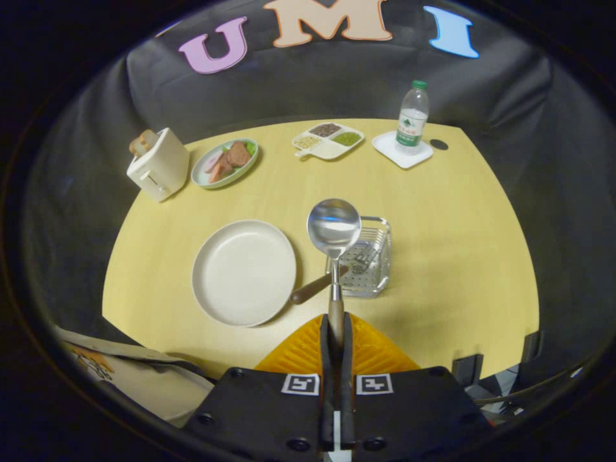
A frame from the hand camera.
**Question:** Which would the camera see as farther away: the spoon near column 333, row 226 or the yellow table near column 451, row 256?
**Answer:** The yellow table.

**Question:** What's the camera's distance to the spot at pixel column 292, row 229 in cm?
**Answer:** 40.0 centimetres.

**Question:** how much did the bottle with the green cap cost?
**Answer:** can't tell from the photo.

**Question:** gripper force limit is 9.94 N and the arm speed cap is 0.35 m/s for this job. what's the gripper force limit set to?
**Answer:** 9.94 N

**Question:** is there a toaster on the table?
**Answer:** yes, there's a white toaster near the left edge of the table.

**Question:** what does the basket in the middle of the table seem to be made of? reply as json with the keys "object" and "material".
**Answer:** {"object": "basket", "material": "metal"}

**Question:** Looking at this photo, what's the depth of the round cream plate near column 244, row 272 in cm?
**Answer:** 36.1 centimetres.

